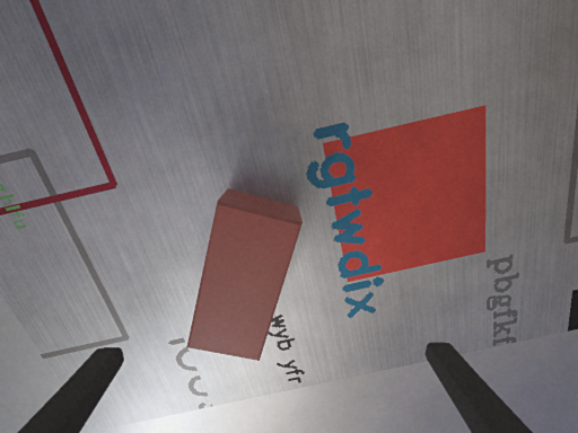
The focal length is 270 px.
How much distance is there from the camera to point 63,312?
0.520 feet

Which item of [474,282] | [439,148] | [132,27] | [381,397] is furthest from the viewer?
[381,397]

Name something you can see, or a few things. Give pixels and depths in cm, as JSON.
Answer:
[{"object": "block", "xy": [243, 274], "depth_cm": 12.4}]

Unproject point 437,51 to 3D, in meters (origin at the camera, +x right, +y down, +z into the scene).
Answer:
(0.070, -0.078, 0.126)

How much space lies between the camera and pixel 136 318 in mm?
162

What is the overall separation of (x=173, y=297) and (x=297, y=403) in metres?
0.12

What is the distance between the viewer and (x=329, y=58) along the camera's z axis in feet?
0.41

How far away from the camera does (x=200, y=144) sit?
133mm

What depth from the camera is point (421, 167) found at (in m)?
0.14

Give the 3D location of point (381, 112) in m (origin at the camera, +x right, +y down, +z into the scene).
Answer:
(0.046, -0.052, 0.133)

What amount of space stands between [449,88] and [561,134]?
68 mm

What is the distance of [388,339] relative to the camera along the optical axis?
0.575 ft

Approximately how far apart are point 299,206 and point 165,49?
0.10m

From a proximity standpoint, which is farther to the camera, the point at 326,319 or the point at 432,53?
the point at 326,319

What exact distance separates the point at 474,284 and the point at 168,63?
0.682 feet

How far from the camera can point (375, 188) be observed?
0.14 m

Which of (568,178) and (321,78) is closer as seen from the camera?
(321,78)

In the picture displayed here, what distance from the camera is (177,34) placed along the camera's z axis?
4.68 inches
